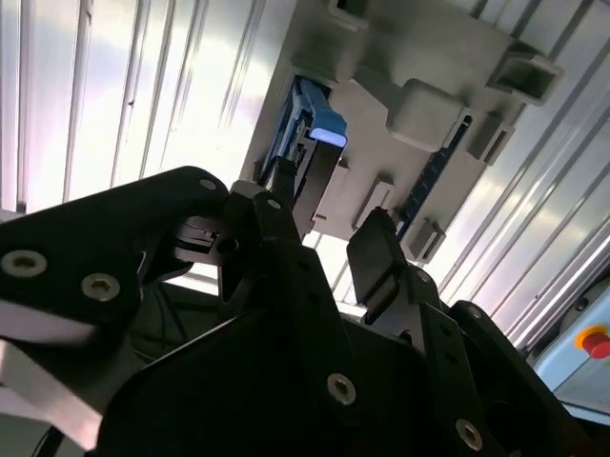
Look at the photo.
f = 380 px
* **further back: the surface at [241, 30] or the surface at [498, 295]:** The surface at [498, 295].
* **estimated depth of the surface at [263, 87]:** 31.5 centimeters.
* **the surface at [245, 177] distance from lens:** 34.9 centimeters.
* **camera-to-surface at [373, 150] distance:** 33.6 centimeters.
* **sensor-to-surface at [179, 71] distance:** 30.6 centimeters.
